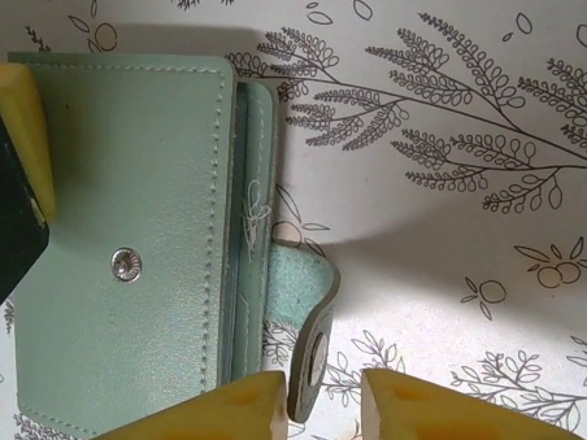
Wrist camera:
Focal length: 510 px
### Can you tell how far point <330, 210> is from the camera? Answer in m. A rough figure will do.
Roughly 0.13 m.

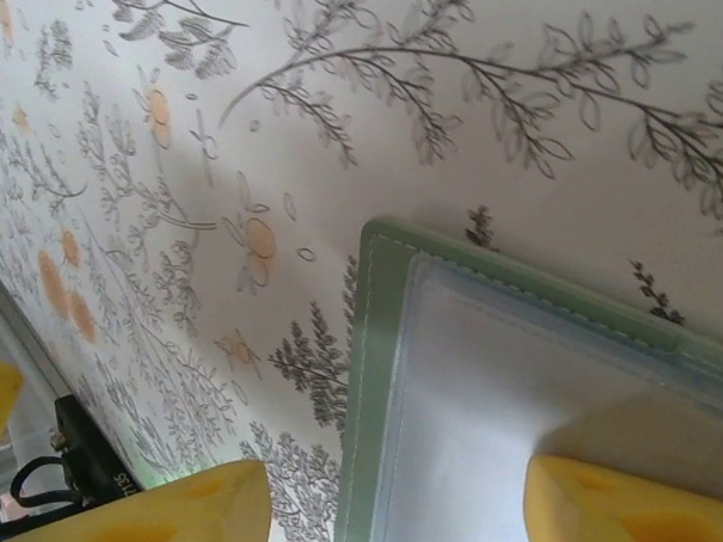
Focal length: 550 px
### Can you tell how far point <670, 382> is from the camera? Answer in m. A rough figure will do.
Roughly 0.07 m.

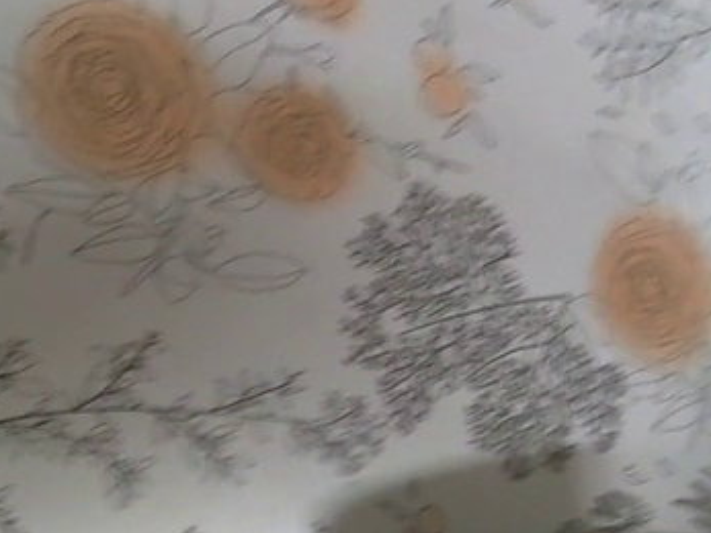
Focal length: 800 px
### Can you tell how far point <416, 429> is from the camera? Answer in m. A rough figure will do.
Roughly 0.18 m.

